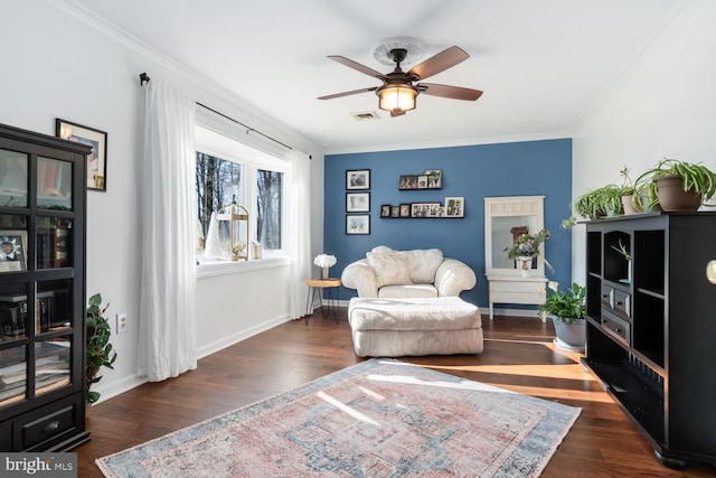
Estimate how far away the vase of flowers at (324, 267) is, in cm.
520.3
